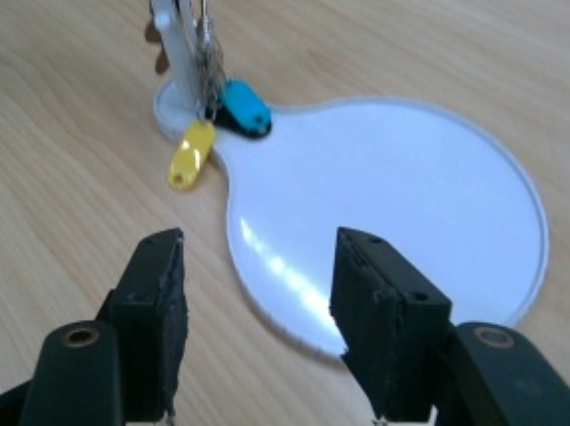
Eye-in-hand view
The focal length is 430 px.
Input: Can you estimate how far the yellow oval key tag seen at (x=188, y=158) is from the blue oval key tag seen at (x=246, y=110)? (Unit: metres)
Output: approx. 0.048 m
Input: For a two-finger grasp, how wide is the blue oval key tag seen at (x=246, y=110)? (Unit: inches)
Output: approx. 0.8 in
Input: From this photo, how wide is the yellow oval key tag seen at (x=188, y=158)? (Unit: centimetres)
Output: approx. 2.1 cm
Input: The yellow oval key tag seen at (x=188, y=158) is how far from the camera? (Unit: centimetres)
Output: approx. 27.9 cm
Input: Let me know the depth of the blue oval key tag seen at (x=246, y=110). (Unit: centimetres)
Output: approx. 27.8 cm
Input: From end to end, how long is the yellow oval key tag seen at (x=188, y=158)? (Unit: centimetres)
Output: approx. 5.2 cm
